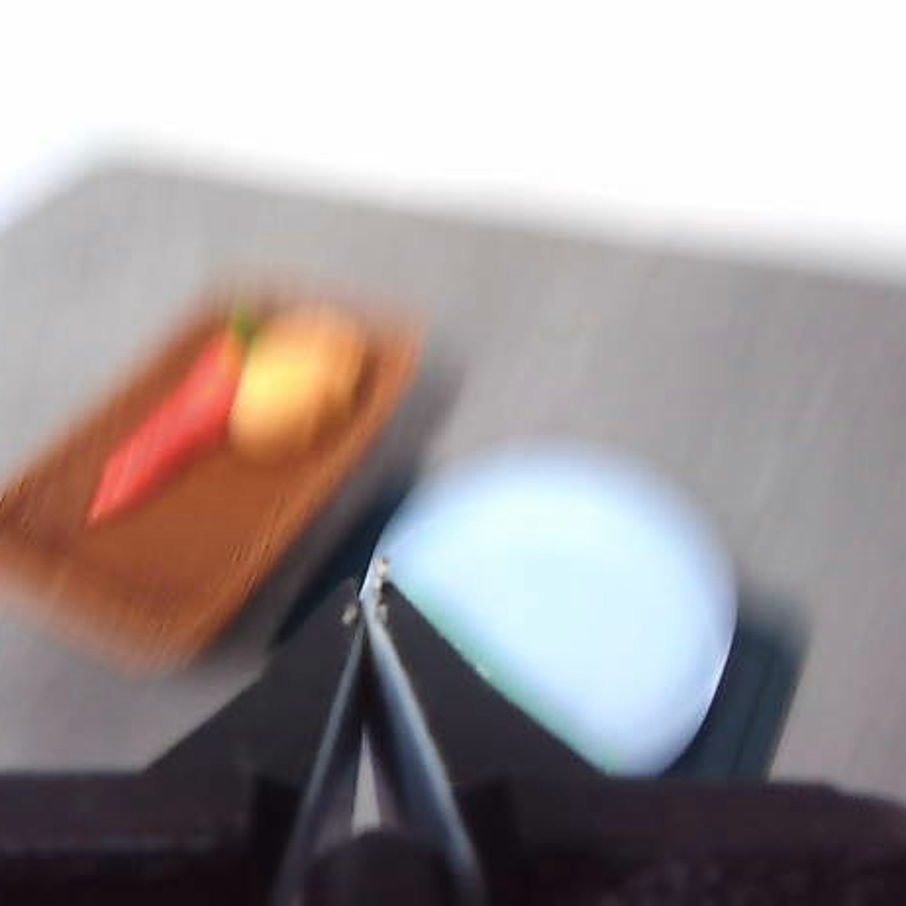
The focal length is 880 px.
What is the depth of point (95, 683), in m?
0.521
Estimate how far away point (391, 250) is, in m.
0.801
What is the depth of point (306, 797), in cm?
7.8
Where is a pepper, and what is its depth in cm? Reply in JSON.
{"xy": [187, 424], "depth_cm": 61.0}
